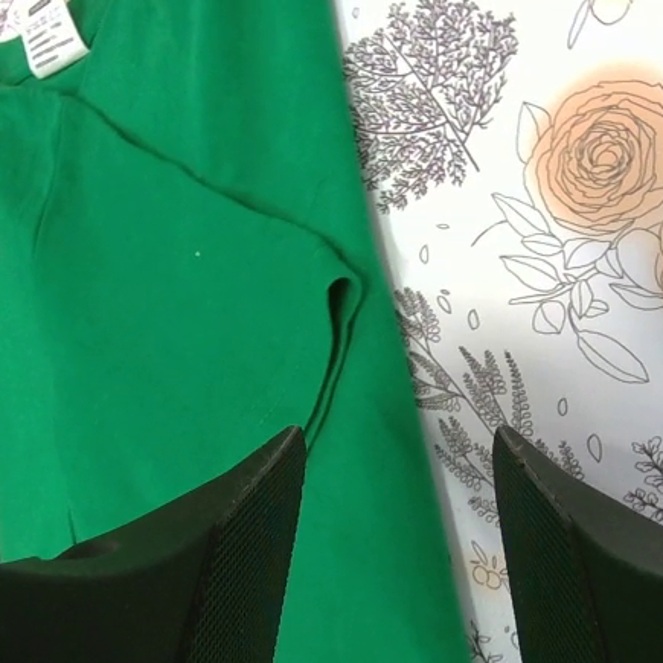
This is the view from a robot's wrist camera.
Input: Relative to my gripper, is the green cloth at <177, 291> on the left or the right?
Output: Left.
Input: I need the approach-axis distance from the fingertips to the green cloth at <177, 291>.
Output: 7.1 cm.
